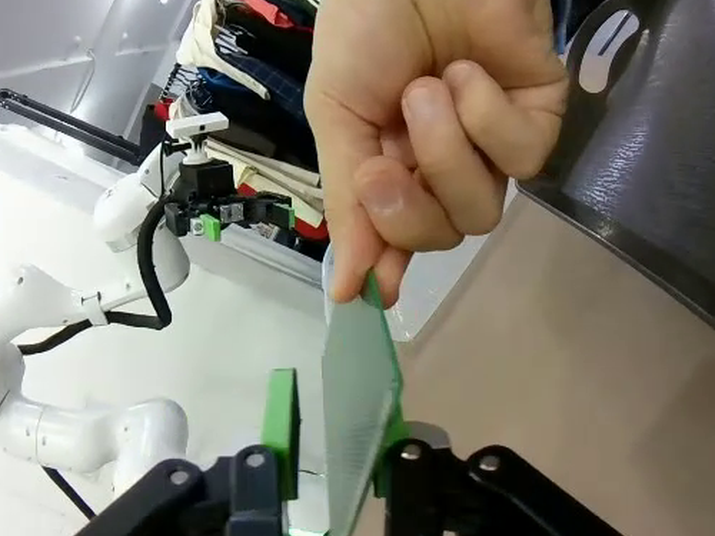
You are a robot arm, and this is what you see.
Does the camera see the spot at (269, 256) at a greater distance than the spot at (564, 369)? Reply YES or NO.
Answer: YES
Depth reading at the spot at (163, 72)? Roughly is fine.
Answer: 5.5 meters
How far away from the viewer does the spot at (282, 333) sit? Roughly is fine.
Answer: 2.0 meters
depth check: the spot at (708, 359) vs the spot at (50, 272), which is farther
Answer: the spot at (50, 272)
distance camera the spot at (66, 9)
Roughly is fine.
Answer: 2.6 meters
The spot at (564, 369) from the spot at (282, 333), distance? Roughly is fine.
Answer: 1.7 meters
